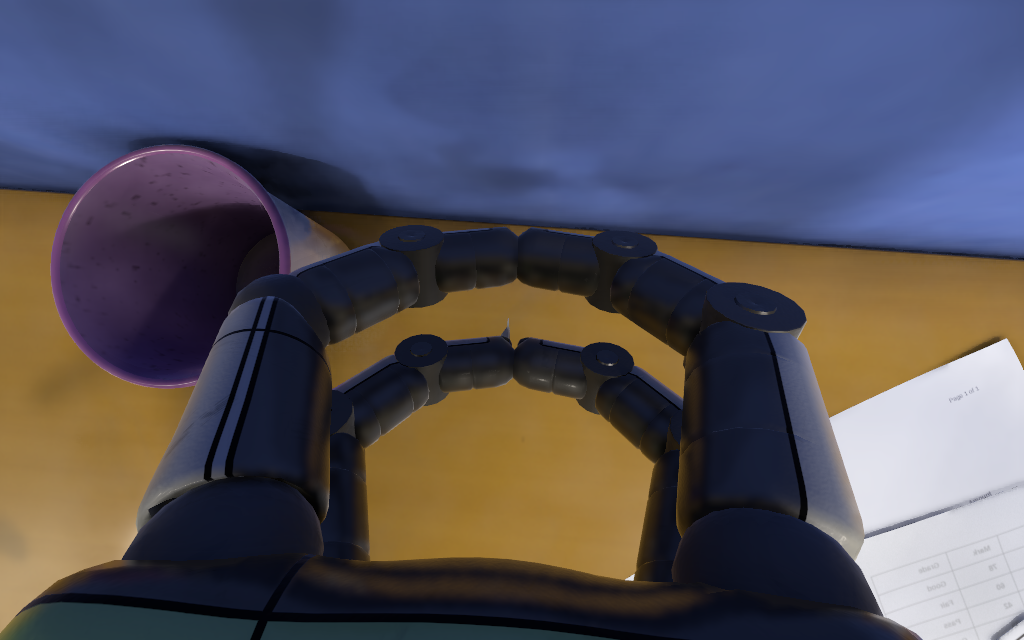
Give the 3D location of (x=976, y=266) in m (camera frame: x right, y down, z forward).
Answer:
(0.268, -0.031, 0.235)

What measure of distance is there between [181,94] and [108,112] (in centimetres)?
4.3

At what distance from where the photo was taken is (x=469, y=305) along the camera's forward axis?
24.6 cm

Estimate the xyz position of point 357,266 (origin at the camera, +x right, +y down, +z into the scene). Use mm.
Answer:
(-34, -12, 88)

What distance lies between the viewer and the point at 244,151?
0.561ft

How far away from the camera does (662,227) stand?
23.6 cm

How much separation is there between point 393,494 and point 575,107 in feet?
0.75

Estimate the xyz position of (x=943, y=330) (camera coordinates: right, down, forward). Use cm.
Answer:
(24.9, 0.6, 23.5)

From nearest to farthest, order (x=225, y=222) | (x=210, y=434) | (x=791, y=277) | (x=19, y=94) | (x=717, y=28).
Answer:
(x=210, y=434)
(x=717, y=28)
(x=19, y=94)
(x=225, y=222)
(x=791, y=277)

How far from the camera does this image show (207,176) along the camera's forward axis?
0.18m

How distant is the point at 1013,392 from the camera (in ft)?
0.76

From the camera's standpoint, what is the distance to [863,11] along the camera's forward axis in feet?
0.25

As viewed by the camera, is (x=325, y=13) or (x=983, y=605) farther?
(x=983, y=605)

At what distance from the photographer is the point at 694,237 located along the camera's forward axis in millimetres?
242

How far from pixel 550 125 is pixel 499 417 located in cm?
16.7

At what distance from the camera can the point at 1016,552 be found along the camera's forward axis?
230 millimetres

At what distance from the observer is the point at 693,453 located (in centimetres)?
5.5

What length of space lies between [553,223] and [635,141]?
0.368 ft

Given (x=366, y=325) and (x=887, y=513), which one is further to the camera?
(x=887, y=513)

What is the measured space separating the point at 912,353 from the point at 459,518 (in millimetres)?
281

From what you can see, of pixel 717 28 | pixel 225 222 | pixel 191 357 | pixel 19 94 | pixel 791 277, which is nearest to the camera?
pixel 717 28

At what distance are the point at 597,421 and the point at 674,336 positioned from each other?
16.7 cm
